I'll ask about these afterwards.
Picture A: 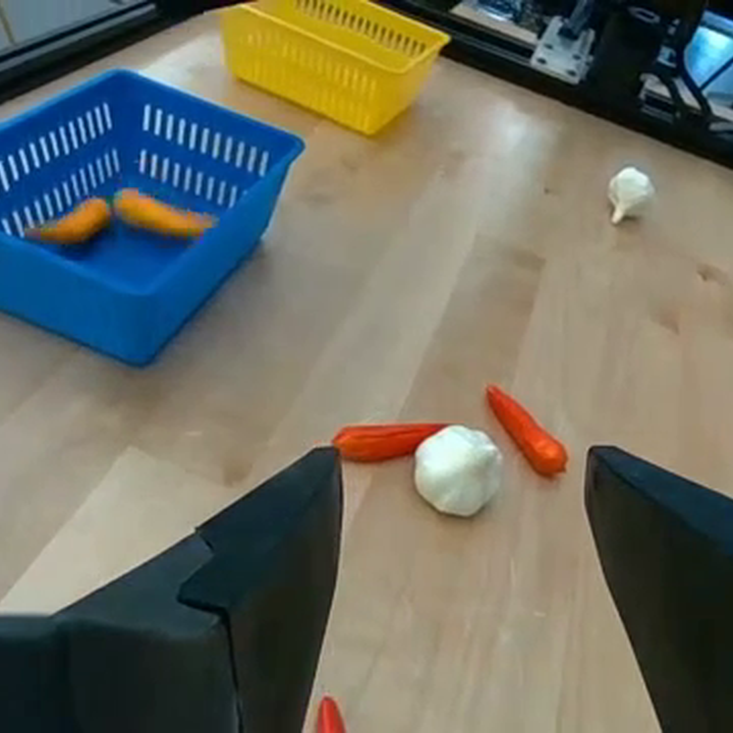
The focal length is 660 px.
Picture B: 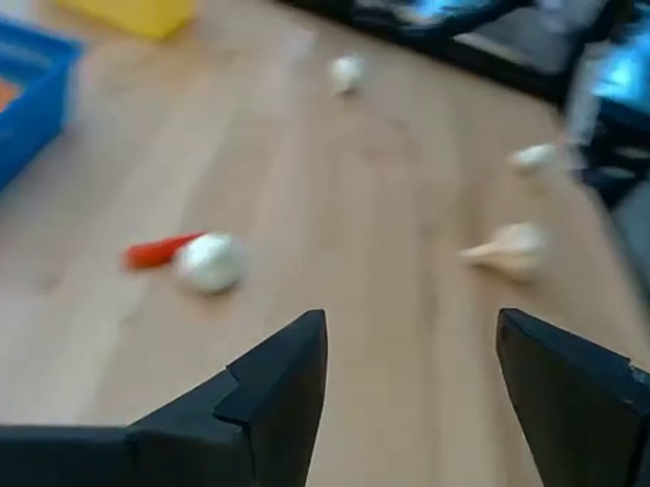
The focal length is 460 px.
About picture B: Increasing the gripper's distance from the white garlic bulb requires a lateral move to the right.
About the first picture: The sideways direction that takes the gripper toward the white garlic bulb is right.
